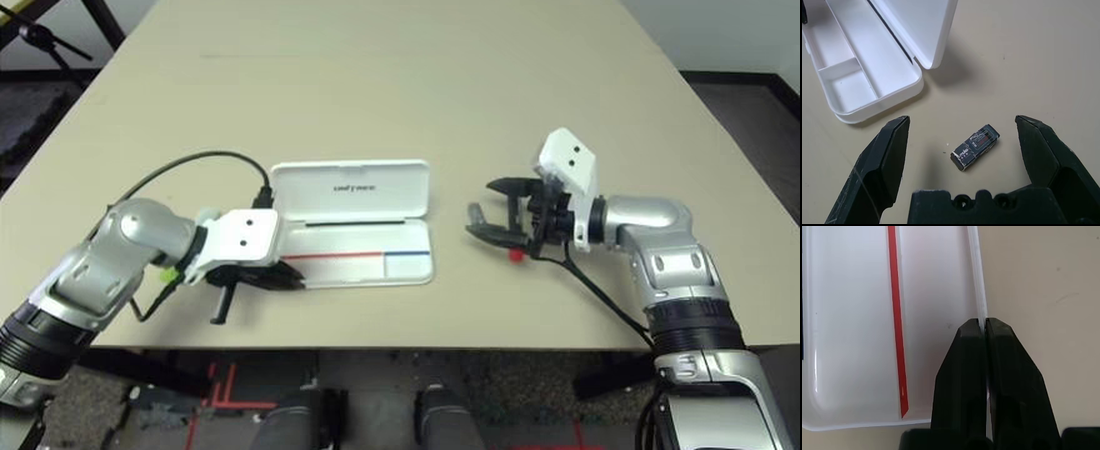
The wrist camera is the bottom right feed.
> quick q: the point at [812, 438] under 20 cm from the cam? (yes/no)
Yes.
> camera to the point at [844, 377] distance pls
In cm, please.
Around 12.6 cm.
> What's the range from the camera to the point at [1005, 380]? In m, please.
Around 0.082 m.
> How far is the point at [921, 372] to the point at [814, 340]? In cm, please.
Around 4.9 cm.
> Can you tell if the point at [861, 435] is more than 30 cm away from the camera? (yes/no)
No.
